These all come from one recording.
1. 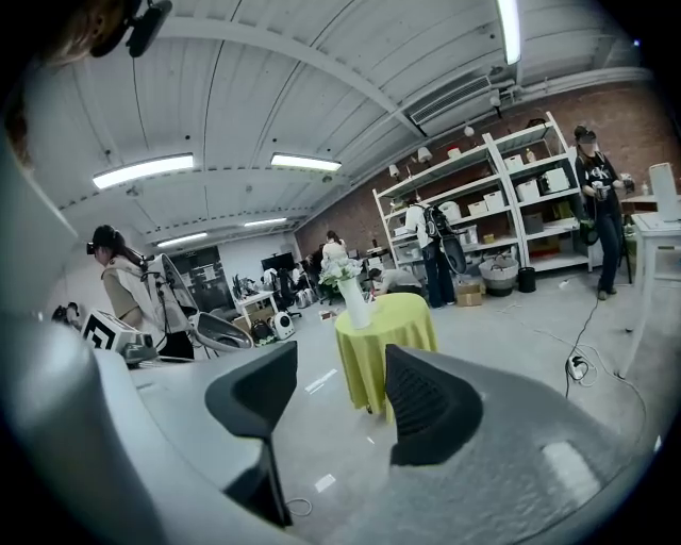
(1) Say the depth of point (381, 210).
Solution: 9.0 ft.
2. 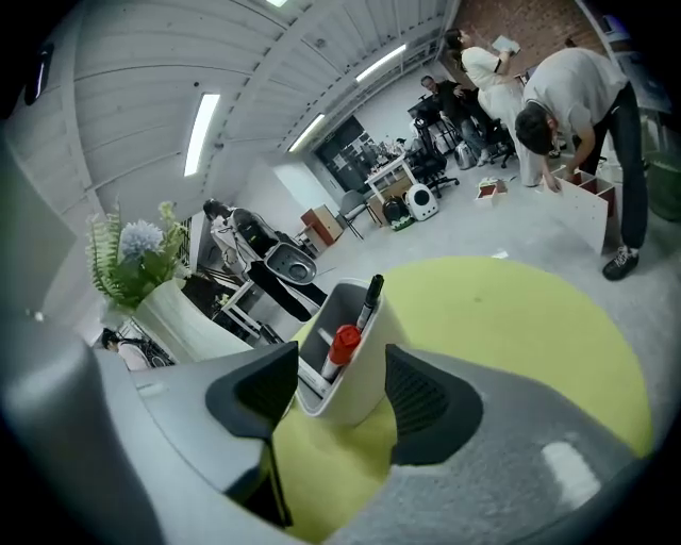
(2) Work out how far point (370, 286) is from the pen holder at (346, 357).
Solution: 0.2 ft.
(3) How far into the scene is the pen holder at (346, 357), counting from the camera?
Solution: 0.4 ft.
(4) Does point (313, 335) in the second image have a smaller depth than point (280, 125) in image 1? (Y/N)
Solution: Y.
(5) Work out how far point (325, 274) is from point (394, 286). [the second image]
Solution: 7.8 ft.
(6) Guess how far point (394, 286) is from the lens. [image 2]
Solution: 0.9 ft.
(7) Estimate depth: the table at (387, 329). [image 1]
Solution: 2.0 ft.
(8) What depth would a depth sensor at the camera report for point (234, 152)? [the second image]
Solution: 8.1 ft.
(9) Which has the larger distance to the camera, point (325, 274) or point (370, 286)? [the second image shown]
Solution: Point (325, 274).
